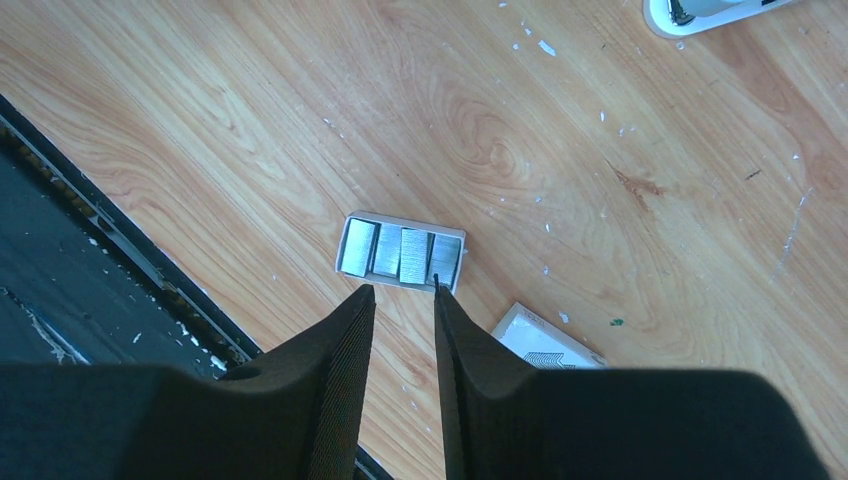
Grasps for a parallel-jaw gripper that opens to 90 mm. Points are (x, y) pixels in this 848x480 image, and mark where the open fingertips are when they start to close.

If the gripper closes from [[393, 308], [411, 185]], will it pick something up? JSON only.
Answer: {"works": true}

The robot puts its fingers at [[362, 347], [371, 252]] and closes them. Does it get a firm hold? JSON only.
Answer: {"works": false, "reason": "finger_hits_object"}

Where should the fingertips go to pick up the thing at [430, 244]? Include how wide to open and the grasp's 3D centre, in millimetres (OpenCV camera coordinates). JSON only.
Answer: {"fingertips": [[394, 298], [411, 197]], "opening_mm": 53, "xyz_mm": [-8, 6, 211]}

